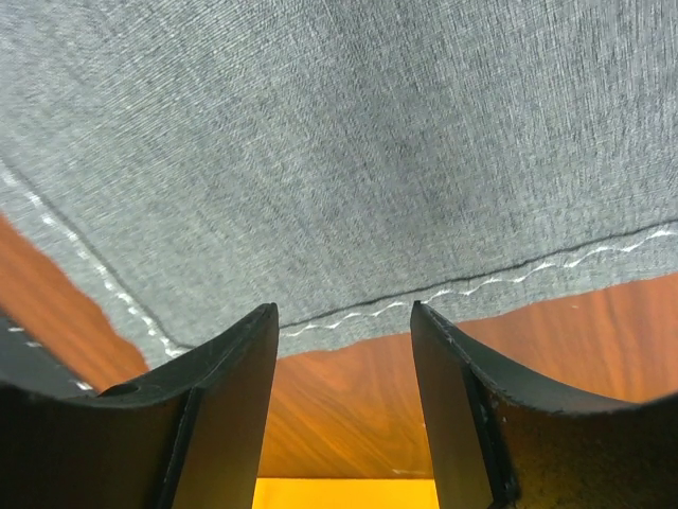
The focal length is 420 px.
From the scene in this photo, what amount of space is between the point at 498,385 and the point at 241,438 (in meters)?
0.06

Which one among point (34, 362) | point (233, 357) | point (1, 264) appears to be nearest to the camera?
point (233, 357)

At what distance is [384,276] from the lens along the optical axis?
19.7cm

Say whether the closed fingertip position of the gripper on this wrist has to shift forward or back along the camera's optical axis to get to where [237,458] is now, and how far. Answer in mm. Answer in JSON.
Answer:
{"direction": "back", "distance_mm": 53}

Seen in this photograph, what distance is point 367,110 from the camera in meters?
0.15

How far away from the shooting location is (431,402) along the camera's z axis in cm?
11.9

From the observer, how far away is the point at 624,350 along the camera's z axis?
20.9 centimetres

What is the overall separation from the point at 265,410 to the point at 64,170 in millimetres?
142

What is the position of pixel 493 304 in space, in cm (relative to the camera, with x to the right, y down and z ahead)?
(7.0, 2.1, 20.0)

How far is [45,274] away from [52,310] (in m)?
0.03

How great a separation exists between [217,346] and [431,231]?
0.11 meters

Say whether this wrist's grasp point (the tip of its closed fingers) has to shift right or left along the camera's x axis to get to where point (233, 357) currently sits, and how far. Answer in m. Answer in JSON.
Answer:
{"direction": "left", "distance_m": 0.024}

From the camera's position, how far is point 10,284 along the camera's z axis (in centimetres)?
22.9

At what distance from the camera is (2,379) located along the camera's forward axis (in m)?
0.28

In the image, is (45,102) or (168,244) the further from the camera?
(168,244)

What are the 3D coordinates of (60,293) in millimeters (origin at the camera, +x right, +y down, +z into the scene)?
(-159, 18, 229)

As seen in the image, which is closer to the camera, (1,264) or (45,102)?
(45,102)

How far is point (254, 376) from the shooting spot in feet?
0.37

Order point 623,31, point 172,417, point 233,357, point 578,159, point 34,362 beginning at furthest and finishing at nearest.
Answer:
1. point 34,362
2. point 578,159
3. point 623,31
4. point 233,357
5. point 172,417

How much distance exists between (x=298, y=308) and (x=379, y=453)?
143 millimetres

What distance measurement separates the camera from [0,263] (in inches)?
8.66

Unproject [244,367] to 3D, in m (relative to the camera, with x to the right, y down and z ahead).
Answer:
(-0.025, 0.026, 0.101)

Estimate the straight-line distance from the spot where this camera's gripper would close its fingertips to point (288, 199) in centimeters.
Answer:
5.8

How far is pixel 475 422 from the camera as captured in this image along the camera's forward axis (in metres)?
0.08

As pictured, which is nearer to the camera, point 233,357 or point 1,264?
point 233,357

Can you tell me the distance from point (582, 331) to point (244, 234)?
17.1 centimetres

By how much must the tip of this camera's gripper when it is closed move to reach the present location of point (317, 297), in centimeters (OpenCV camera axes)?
(-1.4, 0.0, 6.0)
